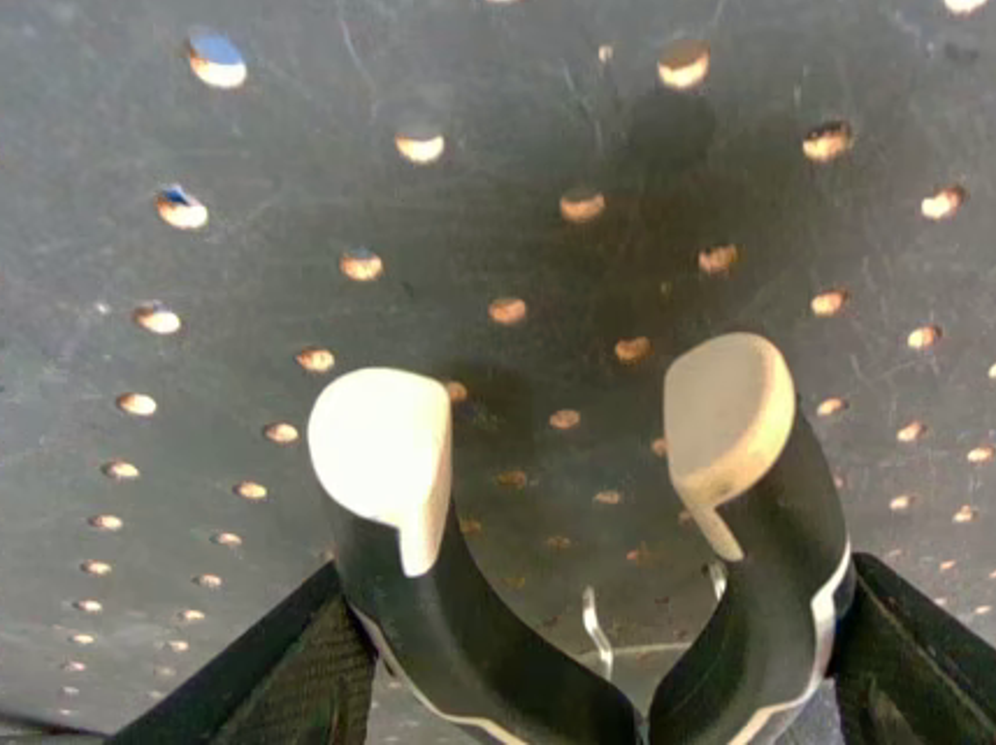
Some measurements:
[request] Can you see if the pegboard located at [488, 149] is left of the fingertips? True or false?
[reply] true
